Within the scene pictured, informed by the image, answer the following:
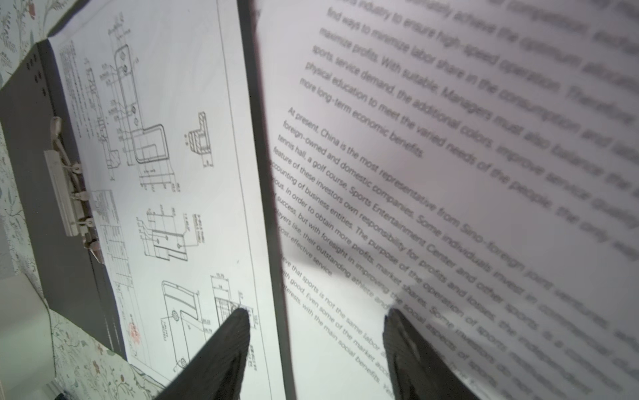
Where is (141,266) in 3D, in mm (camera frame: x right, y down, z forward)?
(-149, 56, 188)

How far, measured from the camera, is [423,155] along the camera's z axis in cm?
8.1

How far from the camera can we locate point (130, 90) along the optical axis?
153mm

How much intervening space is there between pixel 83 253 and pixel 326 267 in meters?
0.299

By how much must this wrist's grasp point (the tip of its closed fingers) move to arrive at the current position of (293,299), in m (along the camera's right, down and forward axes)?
(-0.012, 0.001, 0.023)

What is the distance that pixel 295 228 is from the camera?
11.1cm

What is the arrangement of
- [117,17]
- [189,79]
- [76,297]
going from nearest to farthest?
[189,79] < [117,17] < [76,297]

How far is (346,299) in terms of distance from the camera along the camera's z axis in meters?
0.104

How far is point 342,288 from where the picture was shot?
0.341 ft

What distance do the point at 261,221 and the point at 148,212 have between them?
111mm

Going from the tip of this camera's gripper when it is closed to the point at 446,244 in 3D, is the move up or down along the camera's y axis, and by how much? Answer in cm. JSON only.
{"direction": "up", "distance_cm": 3.4}

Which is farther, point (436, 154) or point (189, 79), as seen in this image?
point (189, 79)

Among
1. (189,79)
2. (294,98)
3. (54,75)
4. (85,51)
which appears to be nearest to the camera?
(294,98)

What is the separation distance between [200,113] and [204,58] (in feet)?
0.086

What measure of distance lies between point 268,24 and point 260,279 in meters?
0.118

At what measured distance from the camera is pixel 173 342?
18.3 cm

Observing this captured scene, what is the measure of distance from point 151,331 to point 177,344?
0.125ft

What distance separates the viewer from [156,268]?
6.98 inches

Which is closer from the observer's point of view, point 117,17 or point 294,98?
point 294,98

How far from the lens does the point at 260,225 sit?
0.386 feet

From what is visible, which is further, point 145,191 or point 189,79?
point 145,191

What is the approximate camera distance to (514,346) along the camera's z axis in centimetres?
7.7

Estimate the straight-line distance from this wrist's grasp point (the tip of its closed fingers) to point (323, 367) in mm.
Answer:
40

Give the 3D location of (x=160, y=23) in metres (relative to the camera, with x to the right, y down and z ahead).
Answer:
(-0.091, -0.092, 0.128)

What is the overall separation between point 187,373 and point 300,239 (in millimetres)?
61

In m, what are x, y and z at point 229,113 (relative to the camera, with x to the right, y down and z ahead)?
(-0.045, -0.039, 0.115)

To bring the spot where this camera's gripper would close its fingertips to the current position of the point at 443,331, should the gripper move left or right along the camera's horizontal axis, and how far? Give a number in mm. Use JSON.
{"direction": "right", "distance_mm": 50}
